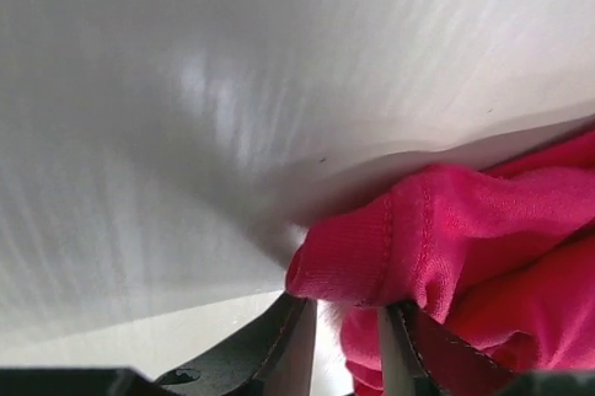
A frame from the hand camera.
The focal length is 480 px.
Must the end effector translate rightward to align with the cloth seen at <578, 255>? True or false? true
